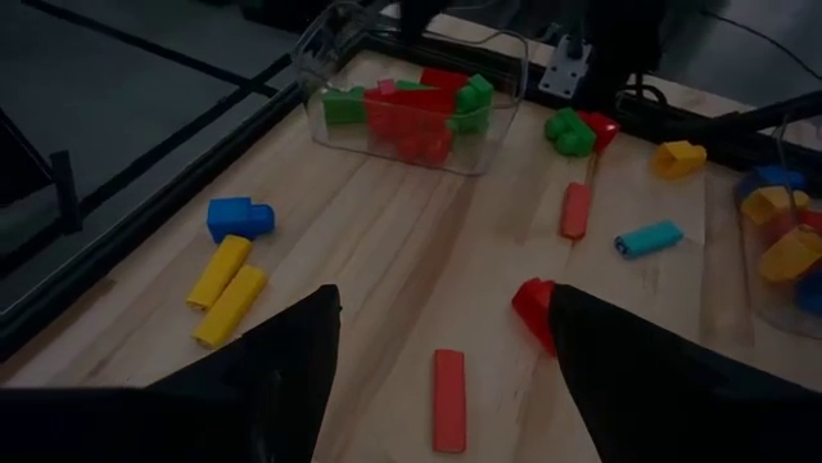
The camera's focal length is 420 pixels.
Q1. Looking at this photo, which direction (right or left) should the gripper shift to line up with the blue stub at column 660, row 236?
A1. Right.

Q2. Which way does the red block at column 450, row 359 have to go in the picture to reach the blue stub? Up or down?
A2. Up.

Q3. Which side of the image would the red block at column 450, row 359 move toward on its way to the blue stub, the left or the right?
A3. Right.

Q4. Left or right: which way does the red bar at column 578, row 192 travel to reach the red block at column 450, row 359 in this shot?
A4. Left.

